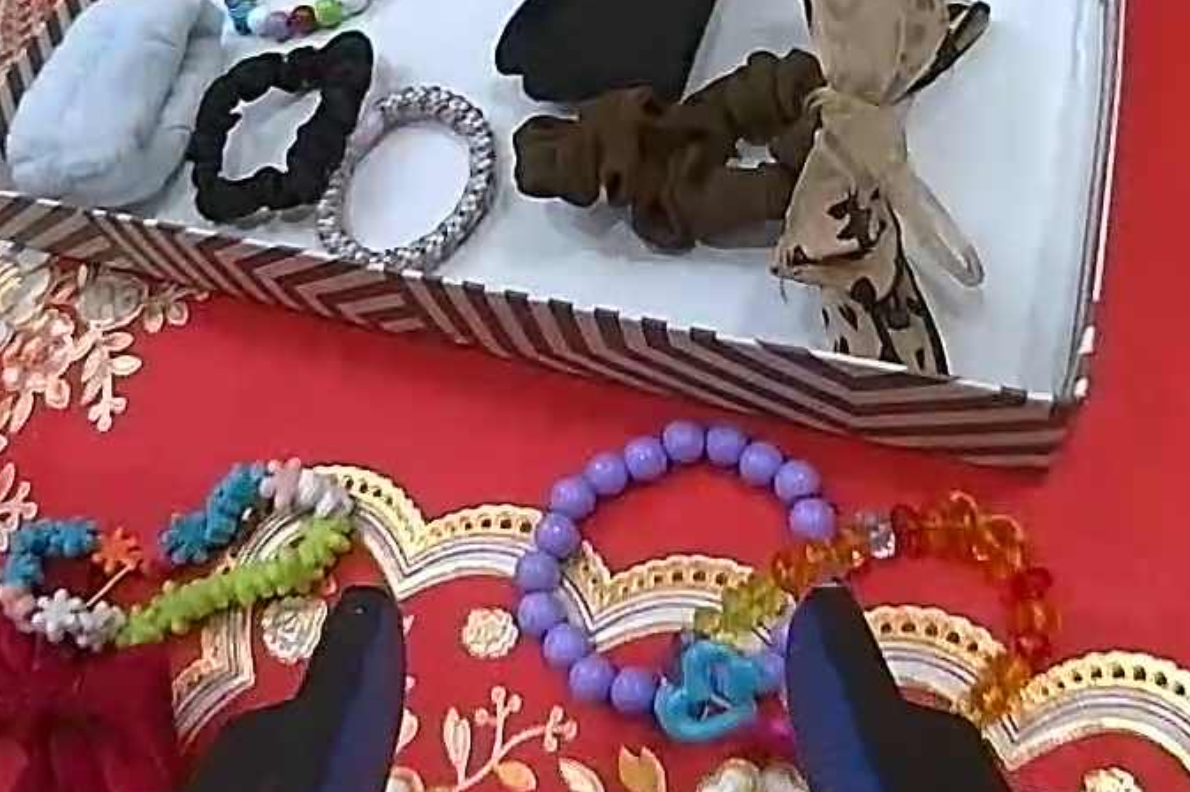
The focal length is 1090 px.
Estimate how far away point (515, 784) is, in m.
0.214
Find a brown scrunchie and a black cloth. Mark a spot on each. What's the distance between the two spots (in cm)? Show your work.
Brown scrunchie: at (632, 152), depth ≈ 25.2 cm
Black cloth: at (632, 0), depth ≈ 28.3 cm
Gap across the image ≈ 4.7 cm
Depth gap = 28.3 − 25.2 = 3.1 cm
Total distance = √(gap across the image² + depth gap²) = √(4.7² + 3.1²) = 5.6 cm
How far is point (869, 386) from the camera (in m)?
0.209
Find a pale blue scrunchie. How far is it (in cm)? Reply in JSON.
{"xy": [101, 129], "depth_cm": 29.8}
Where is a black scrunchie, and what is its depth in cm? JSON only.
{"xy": [336, 64], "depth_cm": 31.0}
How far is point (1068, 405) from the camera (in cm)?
19.0
